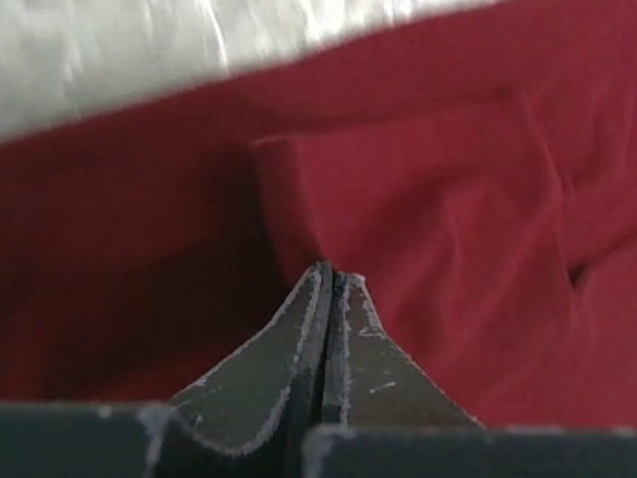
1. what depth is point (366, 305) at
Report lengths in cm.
12.2
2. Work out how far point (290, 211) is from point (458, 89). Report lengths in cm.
8.7
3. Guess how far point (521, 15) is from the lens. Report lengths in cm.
27.8
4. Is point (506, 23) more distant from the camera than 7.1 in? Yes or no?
yes
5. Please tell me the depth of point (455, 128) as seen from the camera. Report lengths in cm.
26.4
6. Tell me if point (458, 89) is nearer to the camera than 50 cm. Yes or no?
yes
